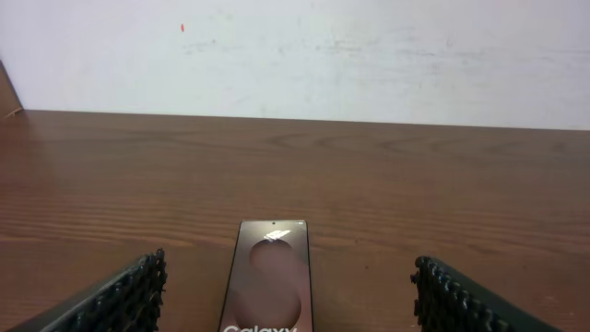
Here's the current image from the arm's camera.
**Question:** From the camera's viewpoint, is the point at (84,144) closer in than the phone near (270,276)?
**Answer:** nope

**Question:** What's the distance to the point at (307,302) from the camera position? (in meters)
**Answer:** 0.265

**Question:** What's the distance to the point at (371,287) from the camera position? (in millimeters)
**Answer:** 284

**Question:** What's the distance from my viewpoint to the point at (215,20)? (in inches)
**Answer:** 20.3

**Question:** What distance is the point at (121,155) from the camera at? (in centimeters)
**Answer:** 46.4

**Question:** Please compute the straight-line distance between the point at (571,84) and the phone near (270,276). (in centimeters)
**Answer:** 71.5

